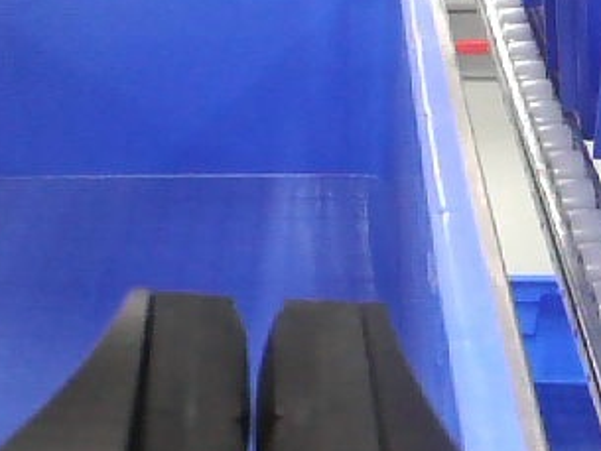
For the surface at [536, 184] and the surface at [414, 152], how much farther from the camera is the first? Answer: around 28.3cm
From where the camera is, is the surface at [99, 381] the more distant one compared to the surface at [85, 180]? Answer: no
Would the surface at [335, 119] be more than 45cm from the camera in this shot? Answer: yes
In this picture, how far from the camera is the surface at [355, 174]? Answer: around 65.3cm
